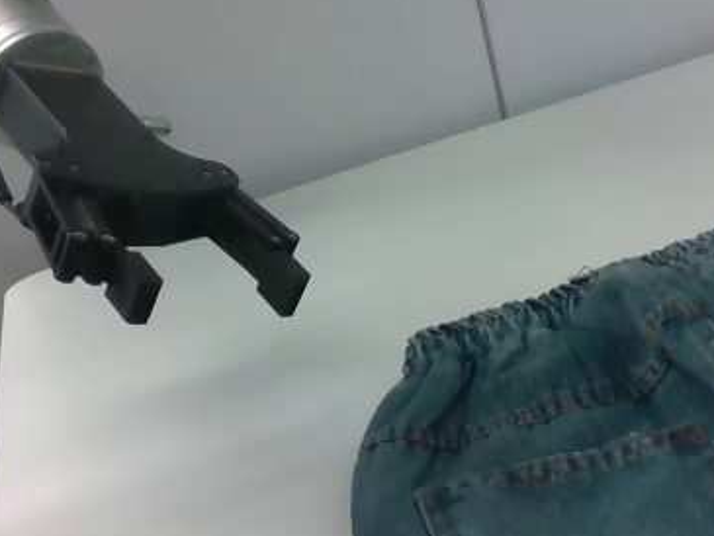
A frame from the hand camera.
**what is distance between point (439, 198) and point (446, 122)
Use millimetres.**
They're about 137 millimeters apart.

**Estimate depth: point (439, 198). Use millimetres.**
802 millimeters.

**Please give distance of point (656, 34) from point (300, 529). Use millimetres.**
Estimated: 585 millimeters.

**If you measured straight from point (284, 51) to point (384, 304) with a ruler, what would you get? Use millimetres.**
My estimate is 281 millimeters.

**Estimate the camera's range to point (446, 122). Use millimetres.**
Roughly 921 millimeters.

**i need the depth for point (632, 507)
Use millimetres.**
Somewhere near 437 millimeters.

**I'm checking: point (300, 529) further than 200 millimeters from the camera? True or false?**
true

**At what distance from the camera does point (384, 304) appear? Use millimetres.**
665 millimeters, roughly.

